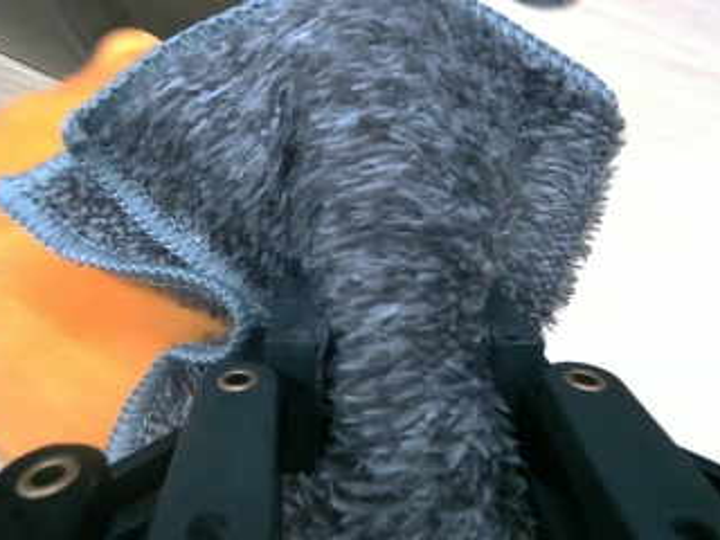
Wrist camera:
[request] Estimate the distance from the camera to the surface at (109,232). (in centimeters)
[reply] about 9.3 cm
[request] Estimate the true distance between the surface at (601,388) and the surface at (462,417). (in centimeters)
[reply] about 2.1 cm
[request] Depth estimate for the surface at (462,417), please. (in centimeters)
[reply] about 7.0 cm
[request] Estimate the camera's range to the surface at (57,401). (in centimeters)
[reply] about 9.1 cm
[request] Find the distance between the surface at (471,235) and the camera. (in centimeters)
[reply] about 8.4 cm
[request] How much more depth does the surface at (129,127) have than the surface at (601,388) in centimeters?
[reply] about 2.2 cm
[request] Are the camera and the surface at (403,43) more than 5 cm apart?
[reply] yep
